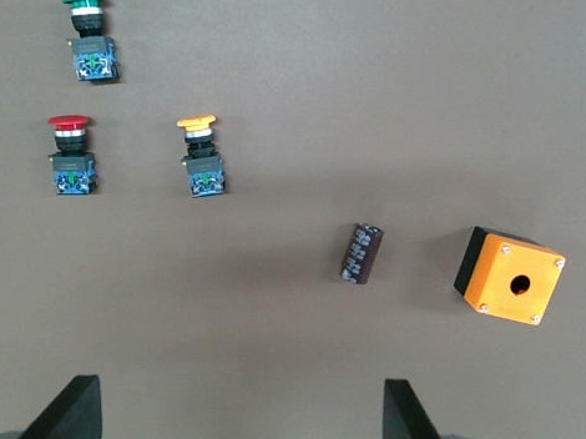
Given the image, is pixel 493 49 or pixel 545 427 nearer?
pixel 493 49

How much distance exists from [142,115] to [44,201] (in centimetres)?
14.5

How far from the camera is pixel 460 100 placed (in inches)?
20.00

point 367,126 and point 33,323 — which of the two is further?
point 33,323

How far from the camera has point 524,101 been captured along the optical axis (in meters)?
0.51

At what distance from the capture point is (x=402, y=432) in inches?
5.00

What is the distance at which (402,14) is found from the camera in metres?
0.48

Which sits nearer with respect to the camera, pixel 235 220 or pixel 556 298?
pixel 235 220

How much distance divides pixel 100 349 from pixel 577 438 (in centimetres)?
61.2

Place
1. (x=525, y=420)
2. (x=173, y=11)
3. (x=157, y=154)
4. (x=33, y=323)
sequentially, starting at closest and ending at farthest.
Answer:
1. (x=173, y=11)
2. (x=157, y=154)
3. (x=33, y=323)
4. (x=525, y=420)

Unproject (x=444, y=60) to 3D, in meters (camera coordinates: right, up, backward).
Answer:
(0.155, 0.163, -0.496)

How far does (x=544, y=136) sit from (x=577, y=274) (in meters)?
0.17

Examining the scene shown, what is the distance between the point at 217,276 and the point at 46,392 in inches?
10.19

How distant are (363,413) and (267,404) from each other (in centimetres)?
12.0

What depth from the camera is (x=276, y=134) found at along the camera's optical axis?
50.7 cm

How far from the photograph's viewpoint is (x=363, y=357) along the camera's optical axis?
583 millimetres

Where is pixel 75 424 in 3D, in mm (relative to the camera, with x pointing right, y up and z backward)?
(-60, -56, -130)

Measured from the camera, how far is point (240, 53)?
0.48 metres

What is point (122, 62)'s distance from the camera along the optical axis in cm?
48.0

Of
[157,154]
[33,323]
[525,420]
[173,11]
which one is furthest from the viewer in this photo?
[525,420]

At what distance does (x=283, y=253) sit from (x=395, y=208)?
13.4 cm

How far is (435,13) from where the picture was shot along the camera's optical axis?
0.48m

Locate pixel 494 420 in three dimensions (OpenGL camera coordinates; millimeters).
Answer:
(255, -255, -617)
